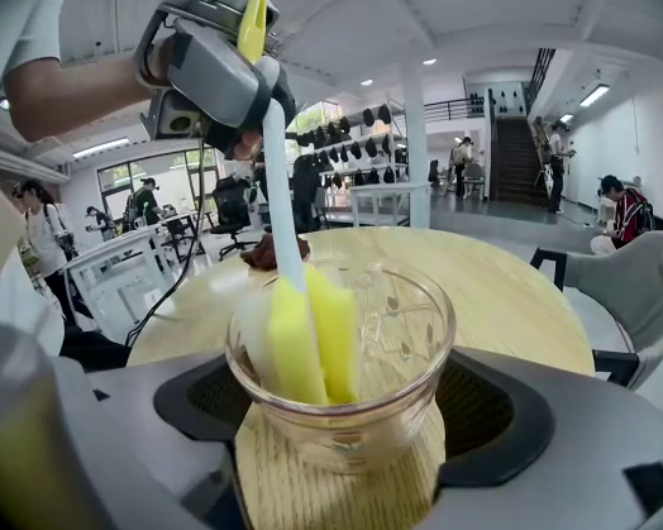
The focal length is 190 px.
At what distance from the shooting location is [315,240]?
0.46m

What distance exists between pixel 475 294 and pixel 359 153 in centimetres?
284.8

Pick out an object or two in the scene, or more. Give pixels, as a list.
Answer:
- clear glass cup (396, 359)

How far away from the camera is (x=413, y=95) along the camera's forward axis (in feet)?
6.74

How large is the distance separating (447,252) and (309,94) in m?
4.37

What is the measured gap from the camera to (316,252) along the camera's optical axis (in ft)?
1.29

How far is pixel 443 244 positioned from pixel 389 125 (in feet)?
8.12

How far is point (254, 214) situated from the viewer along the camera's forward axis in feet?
9.38

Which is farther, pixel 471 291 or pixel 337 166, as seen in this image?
pixel 337 166

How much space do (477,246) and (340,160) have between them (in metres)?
2.98

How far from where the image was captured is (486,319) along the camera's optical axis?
155mm

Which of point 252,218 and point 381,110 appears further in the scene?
point 252,218

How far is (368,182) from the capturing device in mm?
2609

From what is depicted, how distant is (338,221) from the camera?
3494mm

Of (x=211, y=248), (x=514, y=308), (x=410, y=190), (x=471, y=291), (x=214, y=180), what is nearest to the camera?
(x=514, y=308)

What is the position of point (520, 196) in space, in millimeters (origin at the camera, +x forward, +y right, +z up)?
(2874, 4065, 1430)

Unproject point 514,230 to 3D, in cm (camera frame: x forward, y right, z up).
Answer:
(194.5, 249.2, 43.6)

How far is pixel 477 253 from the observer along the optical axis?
0.28 meters
